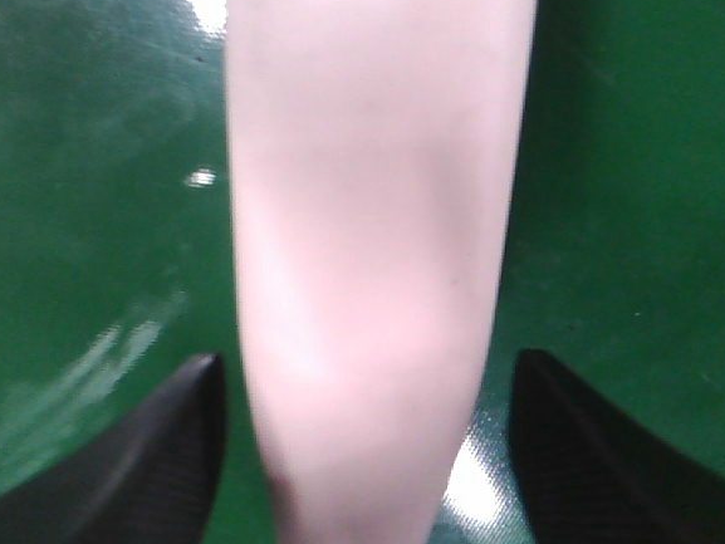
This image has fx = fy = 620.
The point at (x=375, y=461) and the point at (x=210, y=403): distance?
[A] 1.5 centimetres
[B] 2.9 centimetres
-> B
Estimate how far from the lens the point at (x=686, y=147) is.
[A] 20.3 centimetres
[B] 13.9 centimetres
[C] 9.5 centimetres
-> B
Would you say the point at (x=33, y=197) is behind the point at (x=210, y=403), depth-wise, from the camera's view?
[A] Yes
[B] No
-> A
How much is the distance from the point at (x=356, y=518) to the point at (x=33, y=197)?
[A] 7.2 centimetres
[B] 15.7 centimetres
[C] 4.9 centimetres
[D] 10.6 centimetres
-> D
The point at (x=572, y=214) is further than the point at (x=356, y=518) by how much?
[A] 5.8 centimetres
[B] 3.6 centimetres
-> B
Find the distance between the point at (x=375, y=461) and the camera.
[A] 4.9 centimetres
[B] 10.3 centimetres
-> B
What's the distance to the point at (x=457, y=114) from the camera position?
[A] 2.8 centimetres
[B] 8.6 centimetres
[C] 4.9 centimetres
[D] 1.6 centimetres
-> B
